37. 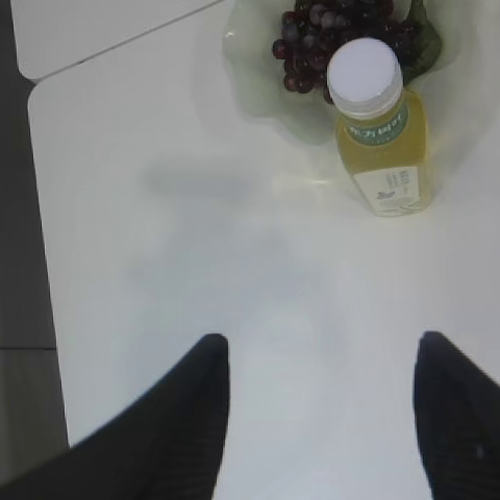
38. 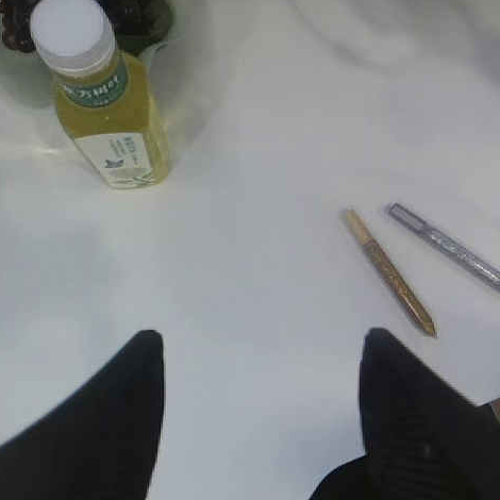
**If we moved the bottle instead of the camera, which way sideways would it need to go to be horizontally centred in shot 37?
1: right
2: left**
2

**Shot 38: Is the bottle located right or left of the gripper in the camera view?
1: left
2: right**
1

